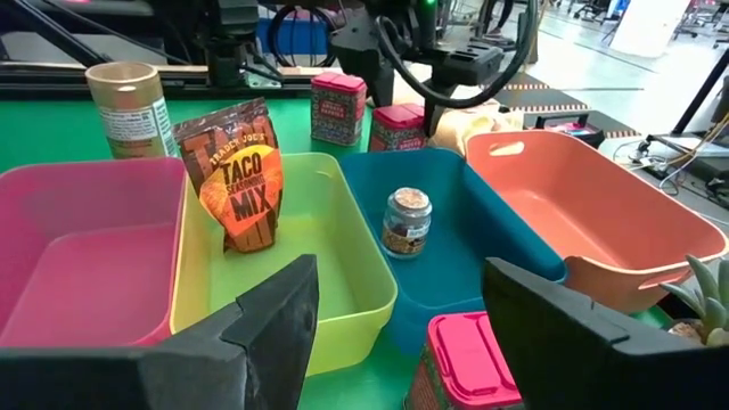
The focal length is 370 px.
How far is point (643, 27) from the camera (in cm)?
414.8
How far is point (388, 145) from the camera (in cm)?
39.2
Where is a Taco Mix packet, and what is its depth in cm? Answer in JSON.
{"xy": [226, 140], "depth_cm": 25.9}
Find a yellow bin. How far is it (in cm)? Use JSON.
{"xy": [322, 226], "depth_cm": 35.0}
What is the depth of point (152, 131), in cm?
34.0
